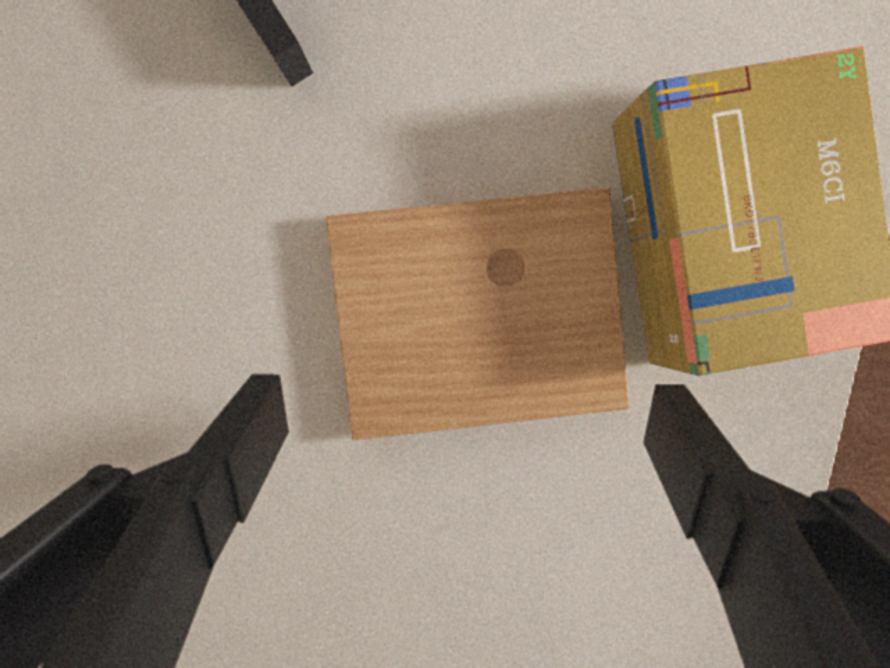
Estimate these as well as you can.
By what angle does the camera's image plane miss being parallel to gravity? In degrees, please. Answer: 86
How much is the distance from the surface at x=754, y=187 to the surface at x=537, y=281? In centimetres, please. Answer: 7
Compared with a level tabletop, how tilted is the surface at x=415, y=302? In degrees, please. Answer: 0
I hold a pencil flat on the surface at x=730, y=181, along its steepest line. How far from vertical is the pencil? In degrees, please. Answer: 90
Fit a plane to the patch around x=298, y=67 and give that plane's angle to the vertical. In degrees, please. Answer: 0
